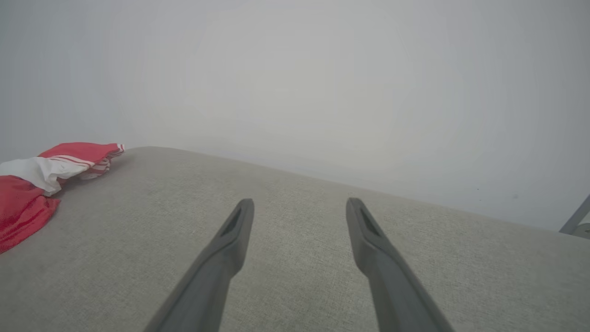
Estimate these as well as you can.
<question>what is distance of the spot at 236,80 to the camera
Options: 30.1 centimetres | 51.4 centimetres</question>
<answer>51.4 centimetres</answer>
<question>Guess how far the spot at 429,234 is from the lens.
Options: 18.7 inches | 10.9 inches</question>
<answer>10.9 inches</answer>
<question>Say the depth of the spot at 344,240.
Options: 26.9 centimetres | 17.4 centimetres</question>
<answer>26.9 centimetres</answer>
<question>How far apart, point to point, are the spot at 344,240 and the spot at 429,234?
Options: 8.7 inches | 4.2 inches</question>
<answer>4.2 inches</answer>
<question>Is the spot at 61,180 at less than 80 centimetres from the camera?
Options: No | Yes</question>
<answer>Yes</answer>
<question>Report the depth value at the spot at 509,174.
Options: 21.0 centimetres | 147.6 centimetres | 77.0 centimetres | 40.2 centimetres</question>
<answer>40.2 centimetres</answer>
